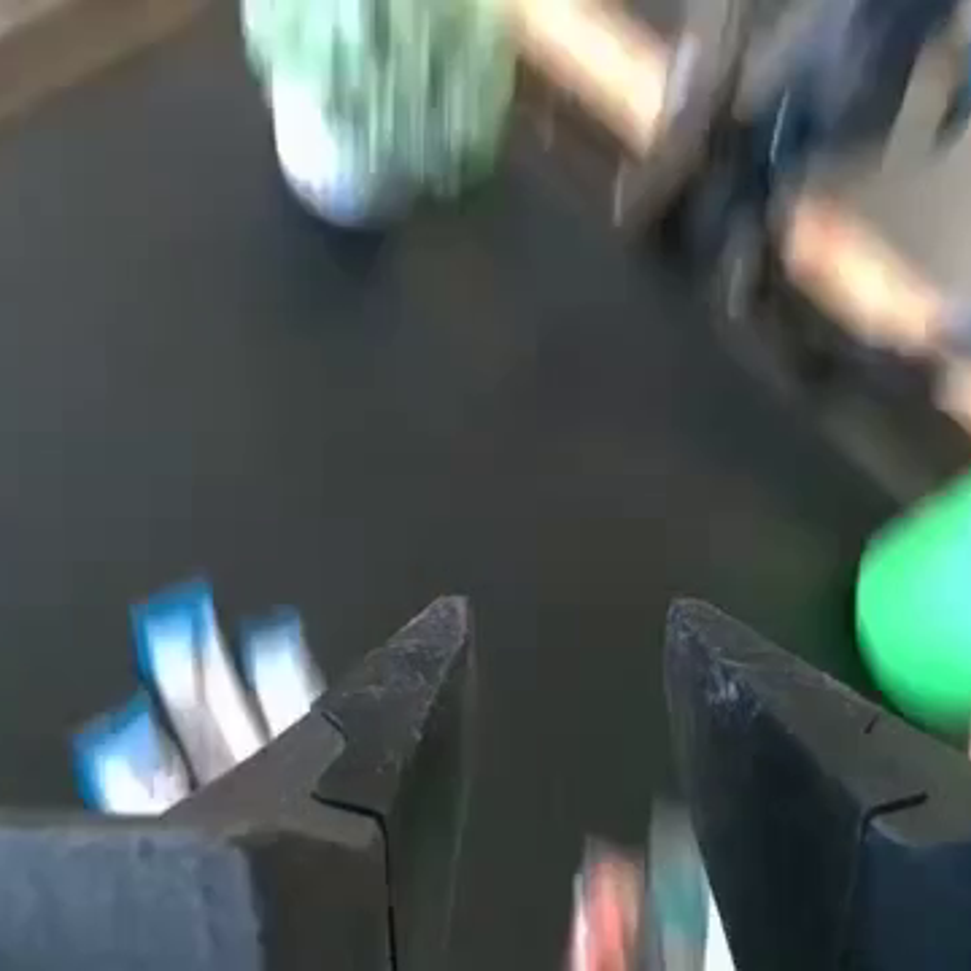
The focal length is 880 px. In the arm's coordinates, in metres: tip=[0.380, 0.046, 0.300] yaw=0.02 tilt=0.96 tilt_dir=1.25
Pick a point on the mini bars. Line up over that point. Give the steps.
Mini bars: pixel (184, 686)
Spot straight below the gripper: (202, 892)
Error right in the image ~ -0.021 m
Error up in the image ~ 0.080 m
Image right, in the arm's axes = (cos(yaw), sin(yaw)) = (cos(0.02), sin(0.02)) = (1.000, 0.020)
Image up, in the arm's axes = (-sin(yaw), cos(yaw)) = (-0.020, 1.000)
Move = error right * image right + error up * image up = -0.021 * (1.000, 0.020) + 0.080 * (-0.020, 1.000) = (-0.023, 0.080) m
New position = tip + move = (0.380, 0.046) + (-0.023, 0.080) = (0.357, 0.126) m
Distance to move = sqrt((-0.023)**2 + 0.080**2) = 0.083 m
Already lined up (within 0.02 m)? 0.083 >= 0.02, so no
